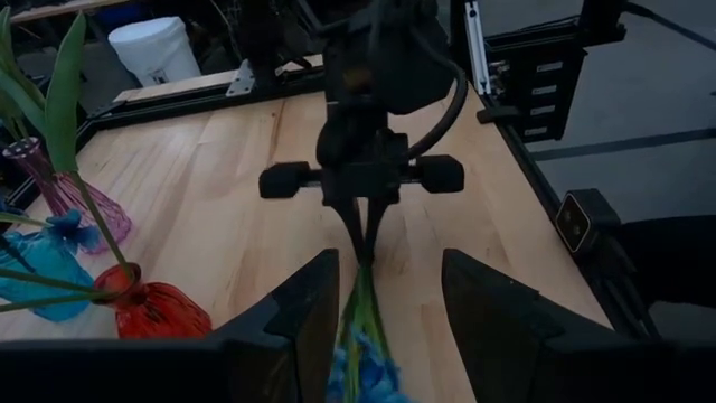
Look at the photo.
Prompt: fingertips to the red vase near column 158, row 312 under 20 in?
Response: Yes.

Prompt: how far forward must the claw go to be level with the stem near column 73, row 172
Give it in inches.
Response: 5.5 in.

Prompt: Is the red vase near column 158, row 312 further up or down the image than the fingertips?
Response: Down.

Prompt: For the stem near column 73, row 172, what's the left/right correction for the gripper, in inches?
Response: Left 8.1 in.

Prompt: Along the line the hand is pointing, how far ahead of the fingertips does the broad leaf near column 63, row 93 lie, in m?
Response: 0.138 m.

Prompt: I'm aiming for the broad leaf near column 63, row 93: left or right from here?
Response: Left.

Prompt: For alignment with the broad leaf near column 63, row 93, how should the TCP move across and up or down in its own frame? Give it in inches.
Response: Left 7.7 in and up 1.7 in.

